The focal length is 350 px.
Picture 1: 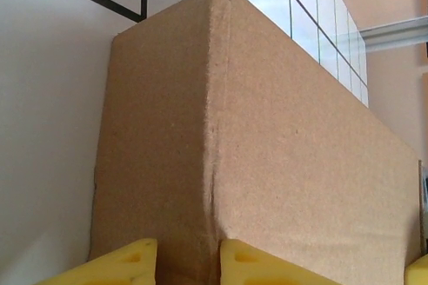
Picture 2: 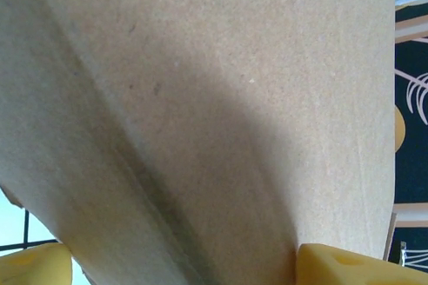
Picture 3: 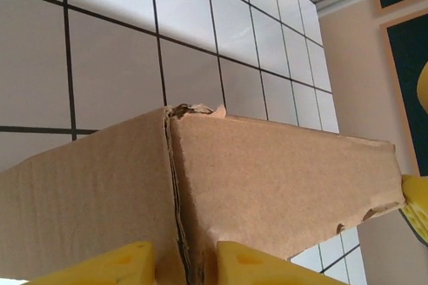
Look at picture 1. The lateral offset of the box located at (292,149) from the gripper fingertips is 4.1 centimetres right.
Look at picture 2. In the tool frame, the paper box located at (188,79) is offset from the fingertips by 0.0 centimetres right, 5.5 centimetres up and 1.3 centimetres back.
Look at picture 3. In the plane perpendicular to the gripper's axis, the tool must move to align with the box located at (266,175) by 3.1 centimetres right and 0.2 centimetres up.
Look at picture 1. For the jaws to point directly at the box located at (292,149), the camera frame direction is up.
